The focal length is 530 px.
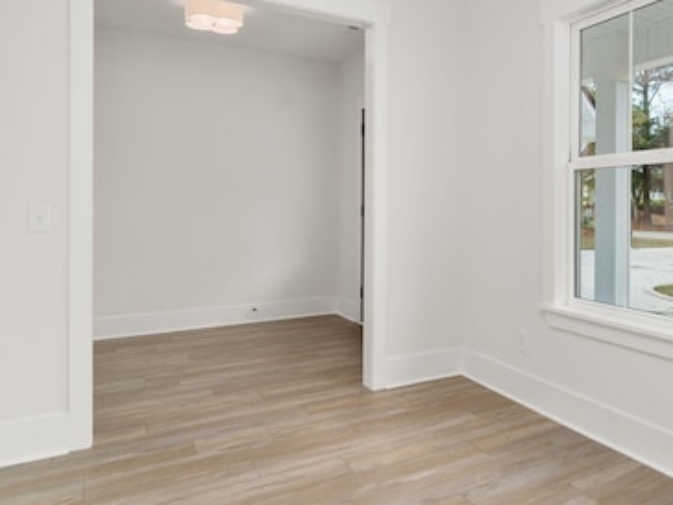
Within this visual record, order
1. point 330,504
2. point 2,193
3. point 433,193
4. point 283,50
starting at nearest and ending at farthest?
1. point 330,504
2. point 2,193
3. point 433,193
4. point 283,50

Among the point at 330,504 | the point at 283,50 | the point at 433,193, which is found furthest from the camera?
the point at 283,50

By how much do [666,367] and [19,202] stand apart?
3210mm

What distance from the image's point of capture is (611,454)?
254 cm

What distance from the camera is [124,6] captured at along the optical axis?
4563 millimetres

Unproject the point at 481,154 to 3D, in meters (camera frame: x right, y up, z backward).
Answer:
(1.04, 0.70, -3.59)

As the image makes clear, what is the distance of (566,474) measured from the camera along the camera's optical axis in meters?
2.40

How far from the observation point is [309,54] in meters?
5.72

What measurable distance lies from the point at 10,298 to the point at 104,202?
267cm

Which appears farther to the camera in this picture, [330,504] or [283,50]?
[283,50]

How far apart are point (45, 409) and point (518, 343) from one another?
2596 mm

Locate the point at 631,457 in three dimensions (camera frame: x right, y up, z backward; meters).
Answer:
(1.45, -1.01, -2.49)

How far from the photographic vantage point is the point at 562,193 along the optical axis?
295cm

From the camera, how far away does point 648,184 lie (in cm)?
247

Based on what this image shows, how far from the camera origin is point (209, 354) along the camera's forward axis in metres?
4.72

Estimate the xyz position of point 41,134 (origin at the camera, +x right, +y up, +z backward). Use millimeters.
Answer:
(-1421, 606, -2869)

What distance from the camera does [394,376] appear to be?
12.1 feet

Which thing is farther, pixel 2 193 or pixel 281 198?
pixel 281 198

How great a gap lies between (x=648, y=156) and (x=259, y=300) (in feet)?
14.4

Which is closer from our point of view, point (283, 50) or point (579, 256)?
point (579, 256)

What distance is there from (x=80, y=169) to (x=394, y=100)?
6.20ft

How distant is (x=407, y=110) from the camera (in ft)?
11.8

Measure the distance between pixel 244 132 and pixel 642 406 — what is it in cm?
458
